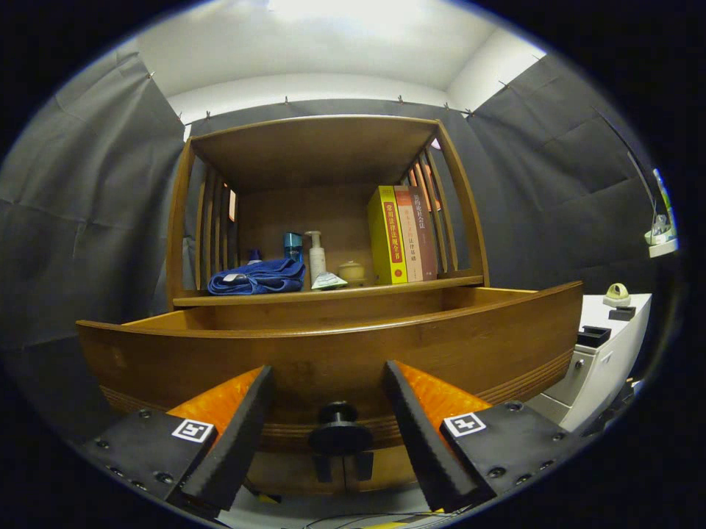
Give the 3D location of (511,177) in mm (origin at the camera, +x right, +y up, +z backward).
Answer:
(1108, 691, -1289)

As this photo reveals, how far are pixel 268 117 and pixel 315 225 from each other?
1.220 metres

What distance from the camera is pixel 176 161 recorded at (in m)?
1.001

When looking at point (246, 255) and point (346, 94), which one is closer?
point (246, 255)

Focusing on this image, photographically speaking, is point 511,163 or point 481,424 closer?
point 481,424

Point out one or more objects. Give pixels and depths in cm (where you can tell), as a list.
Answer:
- wooden shelf roof (314, 147): 43.5 cm
- white pump bottle (317, 257)
- small tan jar (352, 272)
- tape roll (617, 294)
- wooden drawer (329, 353): 14.5 cm
- folded blue cloth (257, 278)

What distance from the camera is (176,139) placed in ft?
3.310

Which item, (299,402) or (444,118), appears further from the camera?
(444,118)

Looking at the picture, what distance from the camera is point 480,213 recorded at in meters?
1.216

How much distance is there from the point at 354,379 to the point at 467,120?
2095mm

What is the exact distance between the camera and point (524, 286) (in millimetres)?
1129

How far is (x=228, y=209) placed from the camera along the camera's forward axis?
53.7 cm

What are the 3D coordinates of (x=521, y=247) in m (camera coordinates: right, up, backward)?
(1.012, 0.129, -1.177)

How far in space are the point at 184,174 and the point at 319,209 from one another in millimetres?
407

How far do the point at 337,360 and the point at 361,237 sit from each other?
56.4 cm

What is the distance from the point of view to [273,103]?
1.275 meters

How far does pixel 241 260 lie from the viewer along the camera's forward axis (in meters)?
0.629

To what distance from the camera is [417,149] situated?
1.556ft
